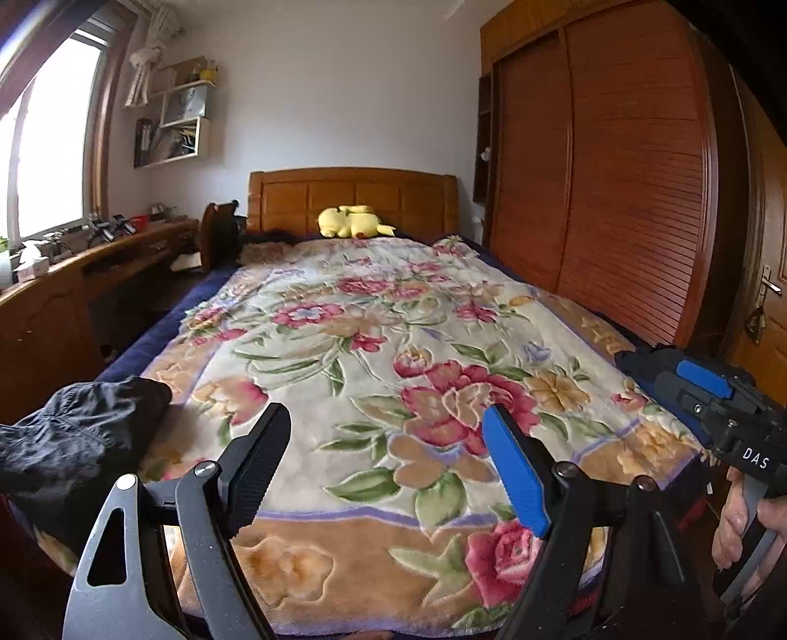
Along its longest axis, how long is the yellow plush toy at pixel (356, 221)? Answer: 0.38 meters.
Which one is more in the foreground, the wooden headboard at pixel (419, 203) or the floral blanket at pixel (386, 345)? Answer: The floral blanket.
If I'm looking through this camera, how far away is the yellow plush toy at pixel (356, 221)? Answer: 1.73 meters.
